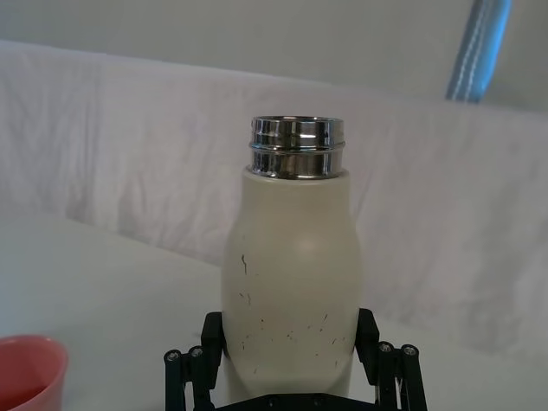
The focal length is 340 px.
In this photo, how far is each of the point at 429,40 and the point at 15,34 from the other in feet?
3.978

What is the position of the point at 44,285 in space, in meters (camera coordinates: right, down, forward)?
(-0.291, 0.102, 0.429)

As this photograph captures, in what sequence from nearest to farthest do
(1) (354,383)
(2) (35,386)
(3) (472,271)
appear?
(2) (35,386), (1) (354,383), (3) (472,271)

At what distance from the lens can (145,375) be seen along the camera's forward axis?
1.038 ft

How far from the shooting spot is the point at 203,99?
576 mm

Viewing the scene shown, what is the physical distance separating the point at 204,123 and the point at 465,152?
0.402m

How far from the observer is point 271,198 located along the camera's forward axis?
0.134 meters

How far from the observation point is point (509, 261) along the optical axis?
46.7 cm

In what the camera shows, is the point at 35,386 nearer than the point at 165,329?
Yes

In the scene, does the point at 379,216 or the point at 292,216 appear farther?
the point at 379,216

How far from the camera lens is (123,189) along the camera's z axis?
2.191ft

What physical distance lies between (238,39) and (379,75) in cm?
35.1

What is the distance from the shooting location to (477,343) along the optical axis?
501 millimetres

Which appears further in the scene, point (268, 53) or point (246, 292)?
point (268, 53)

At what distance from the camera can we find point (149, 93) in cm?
61.0

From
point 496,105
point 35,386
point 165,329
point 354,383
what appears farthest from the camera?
point 496,105

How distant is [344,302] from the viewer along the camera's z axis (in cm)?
14.3

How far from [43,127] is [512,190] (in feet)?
2.795

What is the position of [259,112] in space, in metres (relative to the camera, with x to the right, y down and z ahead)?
(-0.024, -0.147, 0.545)

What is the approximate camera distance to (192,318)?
41.0 cm

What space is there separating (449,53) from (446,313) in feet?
1.582

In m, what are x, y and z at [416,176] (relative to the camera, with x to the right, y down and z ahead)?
(0.202, -0.042, 0.482)

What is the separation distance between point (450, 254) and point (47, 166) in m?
0.791
